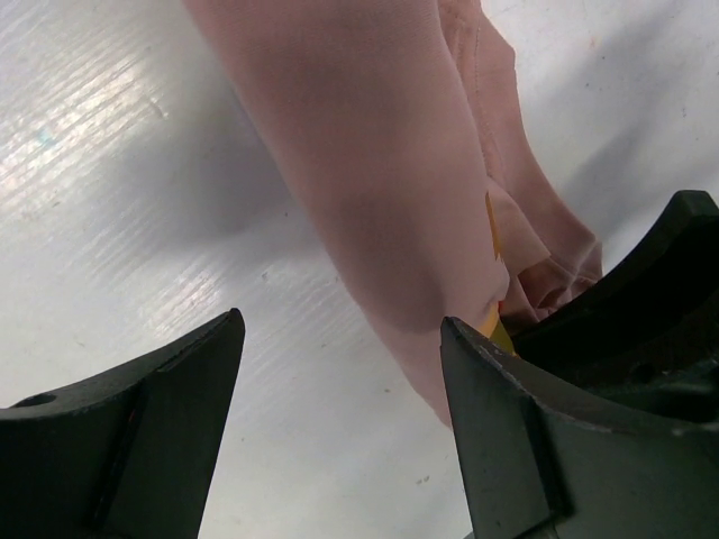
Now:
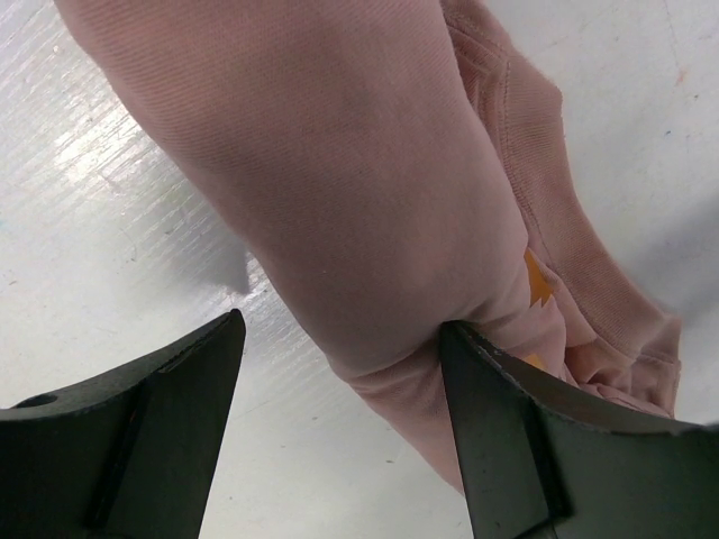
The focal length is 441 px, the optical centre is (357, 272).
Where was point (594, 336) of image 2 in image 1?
[545, 254]
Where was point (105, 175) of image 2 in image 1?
[155, 100]
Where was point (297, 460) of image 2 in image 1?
[305, 393]
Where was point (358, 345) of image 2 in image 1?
[384, 234]
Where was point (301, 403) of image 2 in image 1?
[312, 330]
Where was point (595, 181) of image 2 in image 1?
[540, 121]
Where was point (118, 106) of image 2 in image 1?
[173, 37]
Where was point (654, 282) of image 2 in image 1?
[586, 210]
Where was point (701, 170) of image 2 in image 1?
[611, 116]
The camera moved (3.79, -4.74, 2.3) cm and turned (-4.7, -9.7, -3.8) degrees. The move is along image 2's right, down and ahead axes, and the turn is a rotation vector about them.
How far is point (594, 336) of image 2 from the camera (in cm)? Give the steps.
Same point in image 1: (545, 254)
Lens distortion: small
Without the rotation = (545, 254) rotated by (4.7, 9.7, 3.8) degrees = (645, 231)
Disparity in y = 231 - 336 = -105 px
Pixels from centre = 231 - 272 = -41 px
Depth = (focal length · move down - pixels from centre · move ahead) / disparity = (441 · (-4.74) - (-41) · 2.3) / (-105) = (-2090.34 - (-94.3)) / (-105) = -1996.04 / (-105) = 19.0 cm
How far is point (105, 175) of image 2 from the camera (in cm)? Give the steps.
Same point in image 1: (155, 100)
Lens distortion: small
Without the rotation = (155, 100) rotated by (4.7, 9.7, 3.8) degrees = (247, 58)
Disparity in x = 247 - 105 = 142 px
Pixels from centre = 247 - 357 = -110 px
Depth = (focal length · move right - pixels from centre · move ahead) / disparity = (441 · 3.79 - (-110) · 2.3) / 142 = (1671.39 - (-253)) / 142 = 1924.39 / 142 = 13.6 cm
